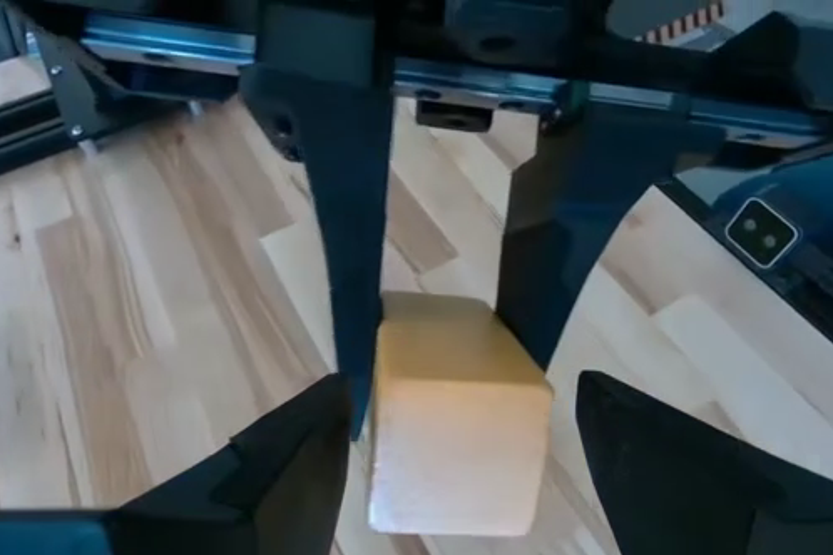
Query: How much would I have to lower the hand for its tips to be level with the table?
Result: ~24.6 cm
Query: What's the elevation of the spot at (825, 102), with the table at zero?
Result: ~27.0 cm
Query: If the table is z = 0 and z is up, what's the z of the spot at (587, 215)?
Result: ~25.1 cm
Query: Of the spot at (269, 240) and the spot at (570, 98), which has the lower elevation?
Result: the spot at (269, 240)
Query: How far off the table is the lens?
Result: ~34.9 cm
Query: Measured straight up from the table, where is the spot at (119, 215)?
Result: ~0.0 cm
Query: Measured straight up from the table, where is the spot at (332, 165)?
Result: ~27.2 cm
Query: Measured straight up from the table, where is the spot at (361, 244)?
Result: ~25.7 cm
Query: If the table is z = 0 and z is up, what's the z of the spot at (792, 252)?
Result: ~2.9 cm
